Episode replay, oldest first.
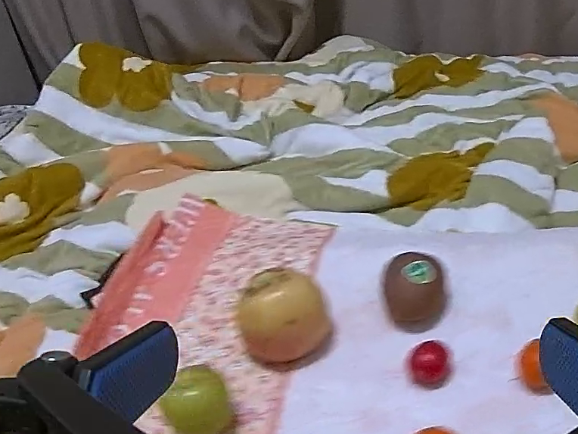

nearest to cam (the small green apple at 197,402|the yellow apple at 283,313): The small green apple.
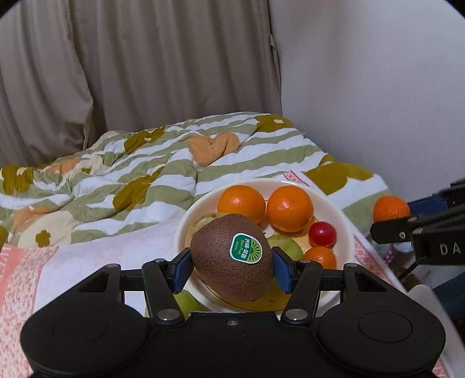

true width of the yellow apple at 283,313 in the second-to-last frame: 6.8 cm.
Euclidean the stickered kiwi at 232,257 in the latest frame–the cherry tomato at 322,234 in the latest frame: 14.3 cm.
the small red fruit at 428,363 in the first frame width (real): 3.3 cm.
